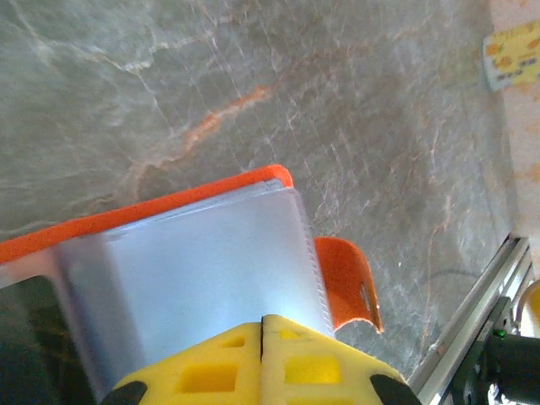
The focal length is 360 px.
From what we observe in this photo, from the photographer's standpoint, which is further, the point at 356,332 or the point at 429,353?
the point at 429,353

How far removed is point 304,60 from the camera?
18.2 cm

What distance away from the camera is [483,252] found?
1.281 feet

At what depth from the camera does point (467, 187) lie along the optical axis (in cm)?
36.8

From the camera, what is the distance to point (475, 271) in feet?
1.19

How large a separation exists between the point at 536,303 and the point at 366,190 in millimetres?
146

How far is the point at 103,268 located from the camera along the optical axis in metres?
0.09

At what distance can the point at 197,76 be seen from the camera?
13.3 centimetres

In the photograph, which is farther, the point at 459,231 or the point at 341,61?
the point at 459,231

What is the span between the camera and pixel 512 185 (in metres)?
0.53

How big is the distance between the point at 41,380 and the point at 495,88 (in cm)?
56.8

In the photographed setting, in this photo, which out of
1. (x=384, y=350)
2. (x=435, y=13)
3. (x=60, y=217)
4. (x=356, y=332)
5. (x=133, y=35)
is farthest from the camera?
(x=435, y=13)

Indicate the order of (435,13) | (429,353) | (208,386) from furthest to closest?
(435,13)
(429,353)
(208,386)

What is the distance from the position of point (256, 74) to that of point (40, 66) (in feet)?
0.28

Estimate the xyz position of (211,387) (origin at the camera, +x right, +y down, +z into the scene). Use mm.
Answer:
(-12, 37, 70)

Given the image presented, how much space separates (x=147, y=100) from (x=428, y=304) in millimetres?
250

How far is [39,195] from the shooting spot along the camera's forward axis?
3.65 inches

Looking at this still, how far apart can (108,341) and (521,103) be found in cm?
64.8

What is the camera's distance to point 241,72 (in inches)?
5.90

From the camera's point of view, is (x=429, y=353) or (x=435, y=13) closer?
(x=429, y=353)

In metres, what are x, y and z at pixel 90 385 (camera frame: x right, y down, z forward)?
(-0.046, 0.047, 0.089)

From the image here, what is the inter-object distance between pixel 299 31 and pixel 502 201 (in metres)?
0.43

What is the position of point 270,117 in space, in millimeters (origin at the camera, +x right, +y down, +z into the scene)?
(0, -38, 160)
